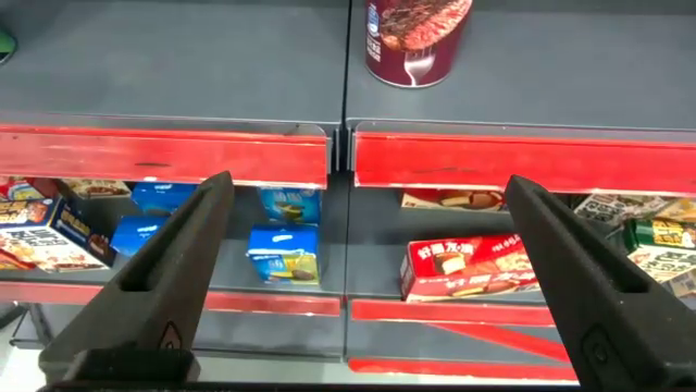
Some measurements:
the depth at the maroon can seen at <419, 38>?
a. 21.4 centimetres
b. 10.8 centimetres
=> a
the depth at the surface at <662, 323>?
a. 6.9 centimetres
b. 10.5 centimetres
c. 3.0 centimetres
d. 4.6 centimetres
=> a
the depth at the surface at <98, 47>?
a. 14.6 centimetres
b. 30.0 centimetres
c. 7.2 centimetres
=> b
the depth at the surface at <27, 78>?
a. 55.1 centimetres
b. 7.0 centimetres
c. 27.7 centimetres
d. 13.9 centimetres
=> c
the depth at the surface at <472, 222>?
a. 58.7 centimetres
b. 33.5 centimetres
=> a
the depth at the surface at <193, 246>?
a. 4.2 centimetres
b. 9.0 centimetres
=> b
